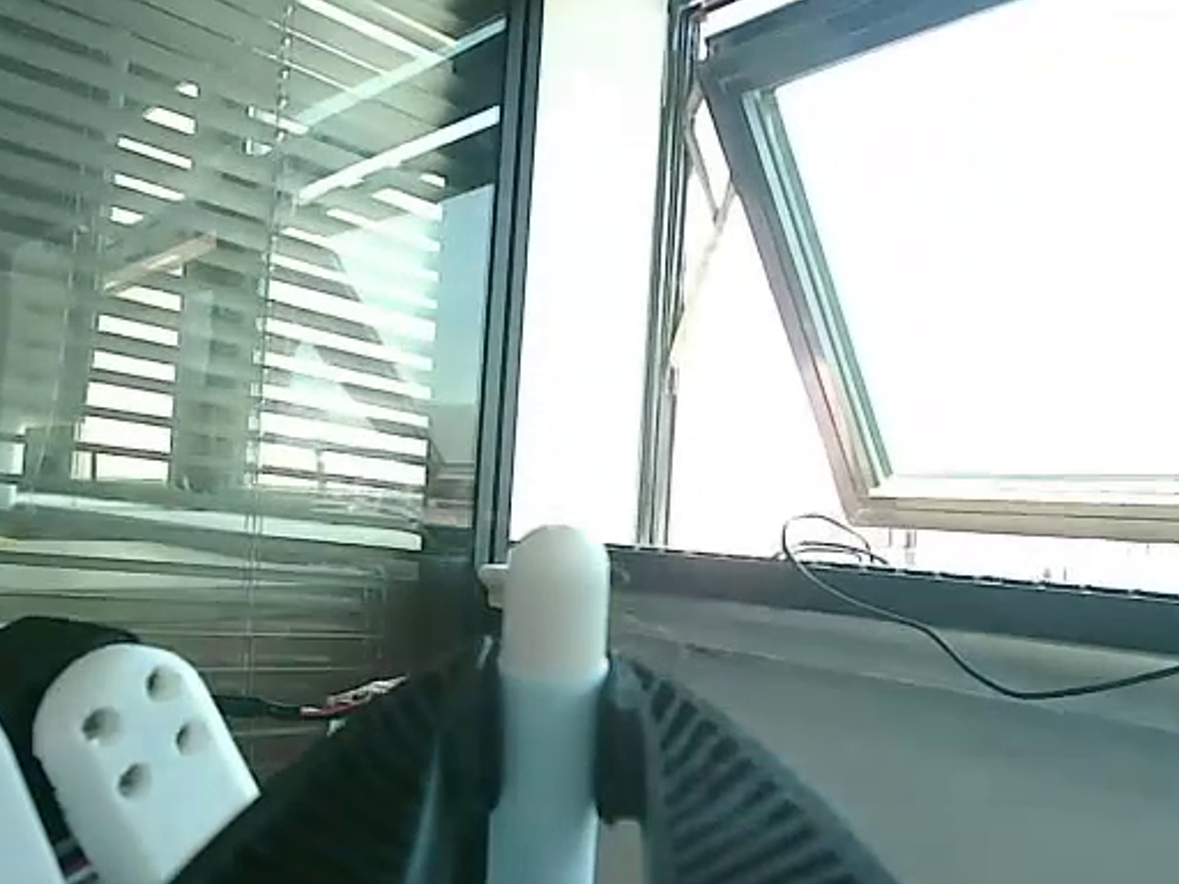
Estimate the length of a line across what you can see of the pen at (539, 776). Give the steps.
True size: about 1.1 cm
Edges: (500, 774), (592, 779)
Apparent size = sqrt((592 - 500)^2 + (779 - 774)^2) = 92 px
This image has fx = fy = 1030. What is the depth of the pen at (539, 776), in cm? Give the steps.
Depth = focal length * true size / apparent size = 1030 * 1.1 / 92 = 12.3 cm
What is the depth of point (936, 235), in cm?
95.1
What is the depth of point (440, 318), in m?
0.836
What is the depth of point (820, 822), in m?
0.096
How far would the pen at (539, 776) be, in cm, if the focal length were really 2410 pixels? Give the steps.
Depth = focal length * true size / apparent size = 2410 * 1.1 / 92 = 28.8 cm
